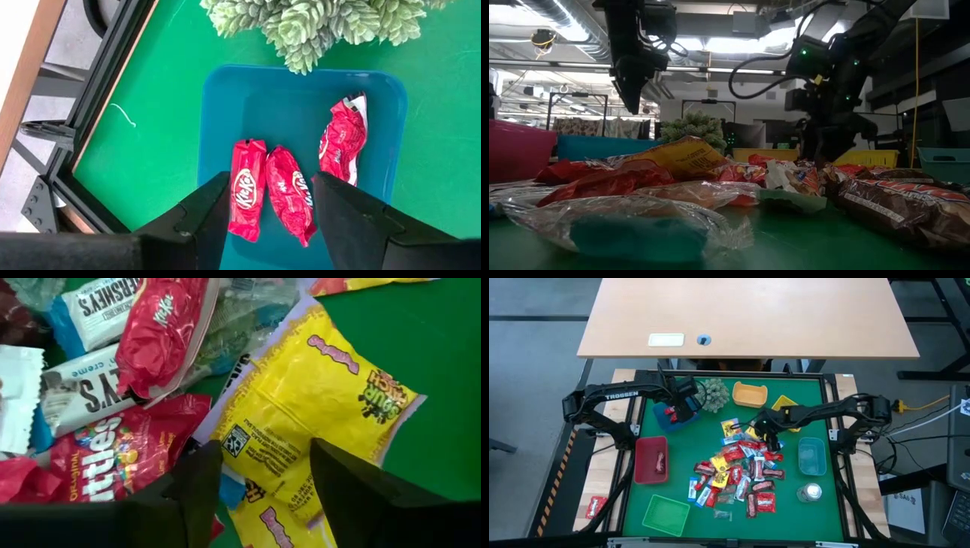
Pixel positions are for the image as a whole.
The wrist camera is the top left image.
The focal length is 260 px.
Q1. Find the distance between the dark blue tray located at [220, 96] and pixel [99, 77].
A1. 16.3 cm

Q2. From where this photo was taken, how far away is pixel [139, 185]?
A2. 29.0 cm

Q3. Check: the dark blue tray located at [220, 96] nearer than 11 cm to camera? Return a boolean.
A3. False

Q4. What's the as-the-crow-flies distance from pixel [480, 63] to pixel [139, 185]?
A4. 32.2 cm

